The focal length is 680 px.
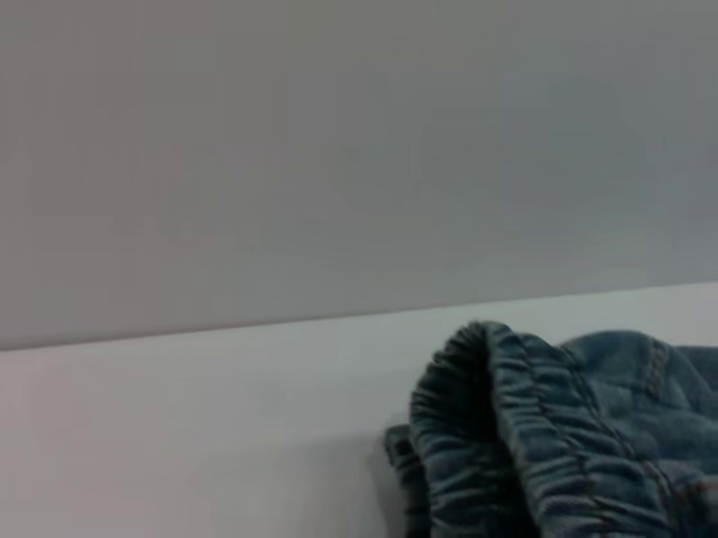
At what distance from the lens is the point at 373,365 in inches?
14.39

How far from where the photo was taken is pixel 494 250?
384 millimetres

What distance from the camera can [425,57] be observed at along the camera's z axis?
0.972 ft

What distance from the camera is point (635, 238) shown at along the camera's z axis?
0.42m

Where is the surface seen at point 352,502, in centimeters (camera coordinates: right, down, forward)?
(0.1, 9.9, 29.6)

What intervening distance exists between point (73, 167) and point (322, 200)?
0.11 m

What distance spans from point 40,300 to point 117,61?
0.12 m

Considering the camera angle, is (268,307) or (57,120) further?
(268,307)

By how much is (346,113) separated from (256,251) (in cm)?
8.0

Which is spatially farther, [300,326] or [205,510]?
[300,326]

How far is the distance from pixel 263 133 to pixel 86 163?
0.237 ft

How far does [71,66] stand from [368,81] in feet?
0.39

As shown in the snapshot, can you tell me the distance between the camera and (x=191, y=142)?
0.29 meters

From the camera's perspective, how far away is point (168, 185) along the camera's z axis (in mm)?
295

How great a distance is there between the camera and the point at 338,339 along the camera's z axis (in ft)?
1.23

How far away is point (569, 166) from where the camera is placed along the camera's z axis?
0.36m

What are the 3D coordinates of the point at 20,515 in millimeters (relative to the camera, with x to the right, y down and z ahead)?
(-128, 94, 267)

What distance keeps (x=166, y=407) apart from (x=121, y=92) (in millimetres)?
144

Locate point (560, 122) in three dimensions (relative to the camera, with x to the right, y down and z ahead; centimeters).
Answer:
(10.5, -7.5, 34.3)

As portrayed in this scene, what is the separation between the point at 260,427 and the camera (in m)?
0.32
